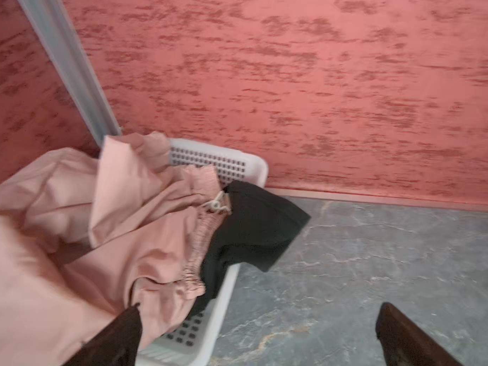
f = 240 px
Before grasping the white basket @ (216,158), does the gripper need to go left?
1. No
2. Yes
Answer: 2
left or right to line up w/ the dusty pink shorts @ (51,245)?
1. right
2. left
Answer: 2
How much further along its pointing direction must the tool tip go to reach the level of the white basket @ (216,158)?
1. 72 inches
2. 16 inches
3. 7 inches
4. 34 inches
Answer: 2
fingertips to the black shorts @ (253,227) under 6 inches?
1. No
2. Yes
Answer: 1
Depth estimate for the dusty pink shorts @ (51,245), please.
1. 11 inches
2. 21 inches
Answer: 1
